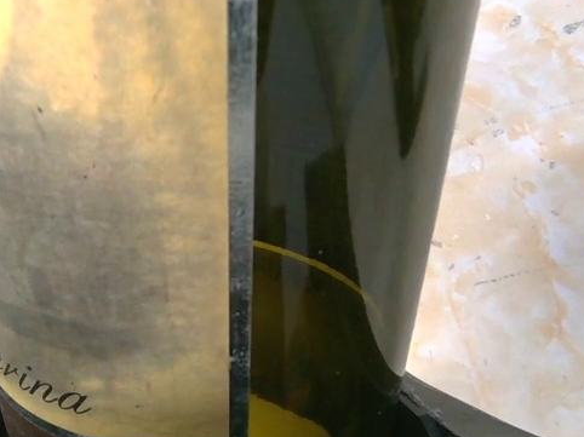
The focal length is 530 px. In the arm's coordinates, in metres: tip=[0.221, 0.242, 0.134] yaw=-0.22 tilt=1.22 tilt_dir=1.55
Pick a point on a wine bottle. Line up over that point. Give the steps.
Wine bottle: at (188, 132)
Spot straight below the gripper: (333, 388)
Gap right in the image ≈ 0.048 m (measured parallel to the ground, though from here the point appears left of the landing spot)
Gap up in the image ≈ 0.006 m
Image right, in the arm's axes = (cos(yaw), sin(yaw)) = (cos(-0.22), sin(-0.22)) = (0.976, -0.218)
Image up, in the arm's axes = (-sin(yaw), cos(yaw)) = (0.218, 0.976)
Move = gap right × image right + gap up × image up = 0.048 × (0.976, -0.218) + 0.006 × (0.218, 0.976) = (0.048, -0.005) m
Goal = tip + move = (0.221, 0.242) + (0.048, -0.005) = (0.269, 0.237) m
Distance to move = √(0.048² + (-0.005)²) = 0.048 m
Lined up already (within 0.02 m)? 0.048 ≥ 0.02, so no
